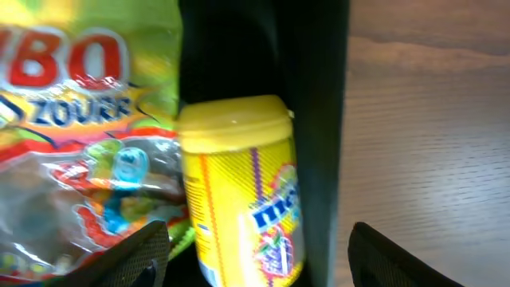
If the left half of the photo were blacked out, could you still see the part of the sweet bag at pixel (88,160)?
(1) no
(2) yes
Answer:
1
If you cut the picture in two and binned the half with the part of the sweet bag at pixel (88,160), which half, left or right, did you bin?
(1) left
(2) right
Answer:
1
